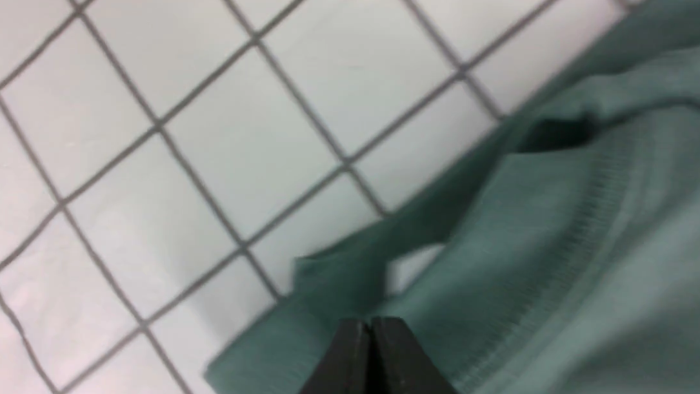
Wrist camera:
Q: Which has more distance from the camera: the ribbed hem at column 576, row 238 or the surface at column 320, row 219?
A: surface at column 320, row 219
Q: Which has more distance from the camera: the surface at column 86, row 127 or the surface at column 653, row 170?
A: surface at column 86, row 127
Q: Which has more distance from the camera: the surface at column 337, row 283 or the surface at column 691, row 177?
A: surface at column 337, row 283
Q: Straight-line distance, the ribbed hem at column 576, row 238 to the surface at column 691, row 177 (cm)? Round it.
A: 3
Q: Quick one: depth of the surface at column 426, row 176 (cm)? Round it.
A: 16
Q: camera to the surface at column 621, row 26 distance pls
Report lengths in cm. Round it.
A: 15
